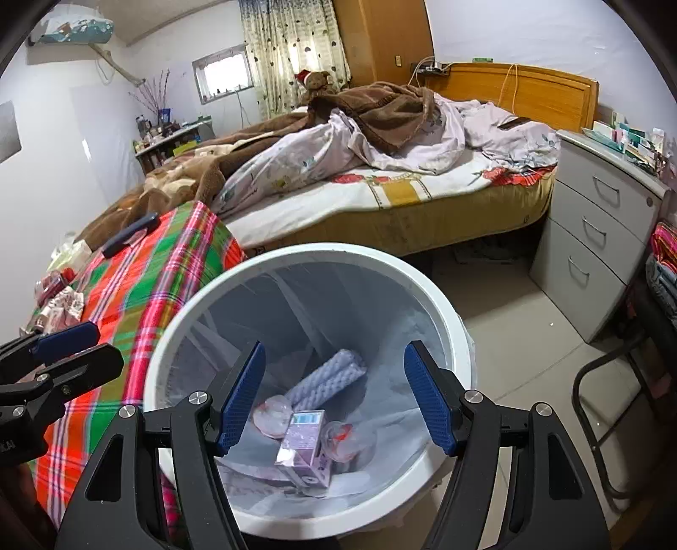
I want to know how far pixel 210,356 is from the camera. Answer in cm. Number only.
22.3

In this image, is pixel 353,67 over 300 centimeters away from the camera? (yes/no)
No.

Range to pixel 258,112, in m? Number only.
2.106

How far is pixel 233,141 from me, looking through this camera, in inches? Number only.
49.0

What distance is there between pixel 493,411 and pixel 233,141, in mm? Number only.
1560

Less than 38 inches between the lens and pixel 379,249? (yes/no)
Yes.

